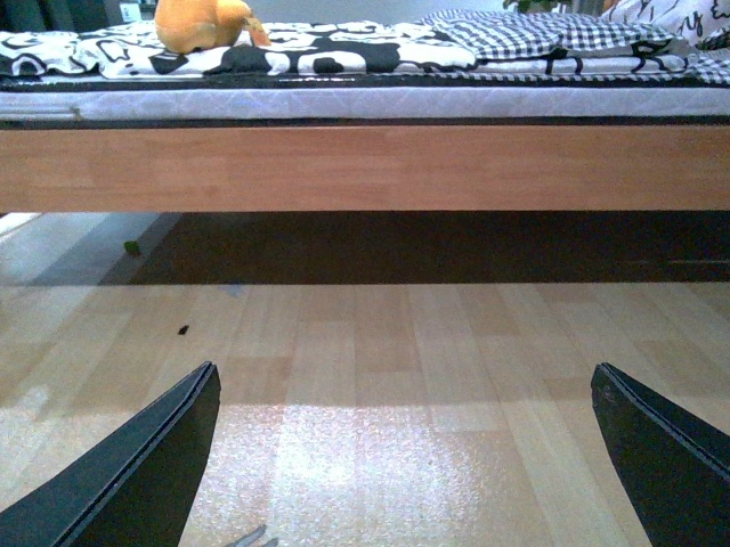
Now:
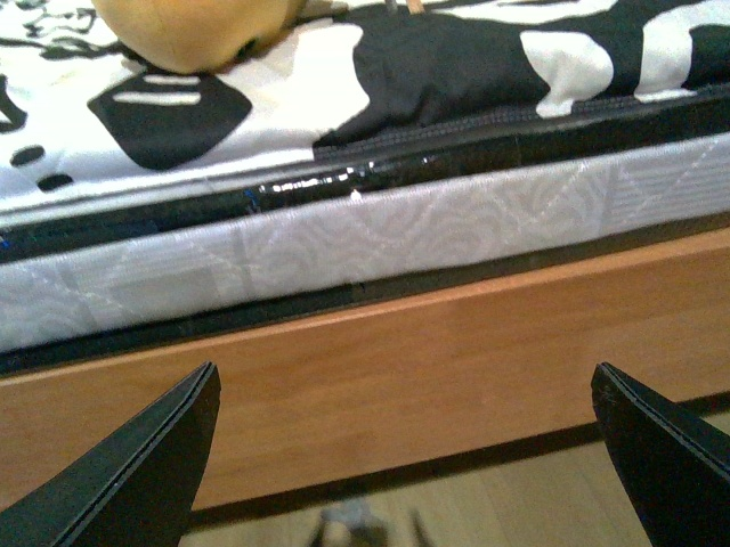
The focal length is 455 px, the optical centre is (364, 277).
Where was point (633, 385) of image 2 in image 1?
on the gripper
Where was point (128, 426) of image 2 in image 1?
on the gripper
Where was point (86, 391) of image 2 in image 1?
hidden
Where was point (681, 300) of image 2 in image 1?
out of view
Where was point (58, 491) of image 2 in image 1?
on the gripper
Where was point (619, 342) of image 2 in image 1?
hidden
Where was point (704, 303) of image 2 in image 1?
out of view
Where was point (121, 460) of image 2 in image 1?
on the gripper
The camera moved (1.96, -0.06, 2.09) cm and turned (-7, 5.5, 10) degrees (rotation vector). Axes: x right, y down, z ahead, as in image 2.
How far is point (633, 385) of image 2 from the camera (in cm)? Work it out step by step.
Same point in image 1: it moves with the camera, so can't triangulate
Depth ≈ 8.8 cm
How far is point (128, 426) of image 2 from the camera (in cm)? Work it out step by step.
Same point in image 1: it moves with the camera, so can't triangulate
Depth ≈ 7.7 cm
